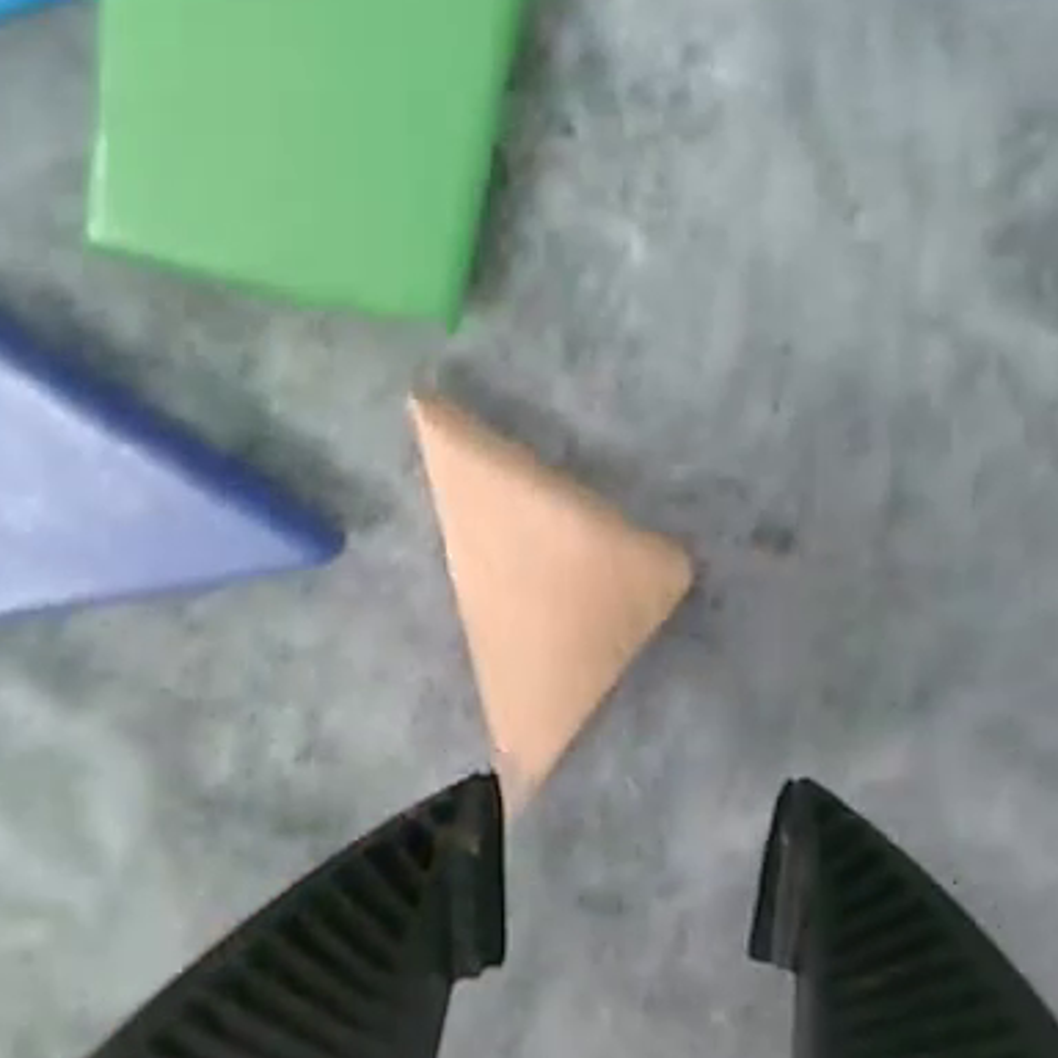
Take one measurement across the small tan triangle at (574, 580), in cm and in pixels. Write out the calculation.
Physical size ≈ 2.4 cm
Opposite edges: (459, 608), (686, 554)
Size in pixels = sqrt((686 - 459)^2 + (608 - 554)^2) = 233 px
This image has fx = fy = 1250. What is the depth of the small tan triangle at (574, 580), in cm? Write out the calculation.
Depth = focal length * physical size / size in pixels = 1250 * 2.4 / 233 = 12.9 cm
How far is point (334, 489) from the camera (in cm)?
13.2
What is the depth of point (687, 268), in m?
0.122
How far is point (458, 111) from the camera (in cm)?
10.8
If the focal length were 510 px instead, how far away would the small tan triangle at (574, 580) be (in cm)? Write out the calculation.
Depth = focal length * physical size / size in pixels = 510 * 2.4 / 233 = 5.3 cm
